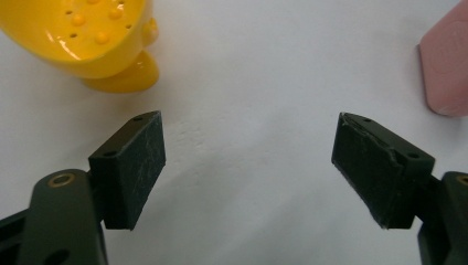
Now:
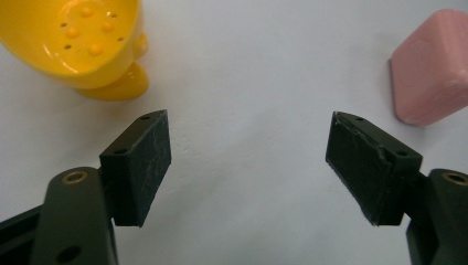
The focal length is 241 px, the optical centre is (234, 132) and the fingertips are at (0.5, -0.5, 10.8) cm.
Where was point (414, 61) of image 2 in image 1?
[451, 44]
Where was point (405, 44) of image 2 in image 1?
[439, 27]
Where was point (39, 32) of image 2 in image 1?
[43, 19]
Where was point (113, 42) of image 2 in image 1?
[120, 30]
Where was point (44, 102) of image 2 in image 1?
[51, 94]
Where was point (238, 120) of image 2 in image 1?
[255, 113]
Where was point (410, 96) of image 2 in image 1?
[443, 84]
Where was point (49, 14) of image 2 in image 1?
[53, 2]
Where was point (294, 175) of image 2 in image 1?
[316, 171]
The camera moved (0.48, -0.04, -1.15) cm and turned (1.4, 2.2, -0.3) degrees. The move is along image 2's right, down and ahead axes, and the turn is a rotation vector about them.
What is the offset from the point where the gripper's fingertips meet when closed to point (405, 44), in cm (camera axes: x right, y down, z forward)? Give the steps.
Match in image 1: (439, 27)
Lens distortion: small
Without the rotation = (439, 27) rotated by (-1.4, -2.2, 0.3) degrees = (422, 38)
Parallax in x = 422 - 405 = 17 px
Pixels from centre = 422 - 234 = 188 px
Depth = (focal length * move right - pixels from centre * move ahead) / parallax = (241 * 0.48 - 188 * (-1.15)) / 17 = (115.68 - (-216.2)) / 17 = 331.88 / 17 = 19.5 cm
Right of the camera ~ 14.1 cm
Down from the camera ~ -7.2 cm
From the fingertips = (right, down, depth) - fingertips = (14.1, -7.2, 19.5) - (0.5, -0.5, 10.8) = (13.6, -6.7, 8.7) cm
Is that point where the fingertips would close? no
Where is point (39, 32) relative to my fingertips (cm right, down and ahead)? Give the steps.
Match in image 1: (43, 19)
Lens distortion: small
Without the rotation = (43, 19) rotated by (-1.4, -2.2, 0.3) degrees = (30, 22)
Parallax in y = 22 - 32 = -10 px
Pixels from centre = 22 - 132 = -110 px
Depth = (focal length * move down - pixels from centre * move ahead) / parallax = (241 * (-0.04) - (-110) * (-1.15)) / (-10) = (-9.64 - 126.5) / (-10) = -136.14 / (-10) = 13.6 cm
Right of the camera ~ -11.2 cm
Down from the camera ~ -5.7 cm
From the fingertips = (right, down, depth) - fingertips = (-11.2, -5.7, 13.6) - (0.5, -0.5, 10.8) = (-11.7, -5.2, 2.8) cm
Is that point where the fingertips would close? no
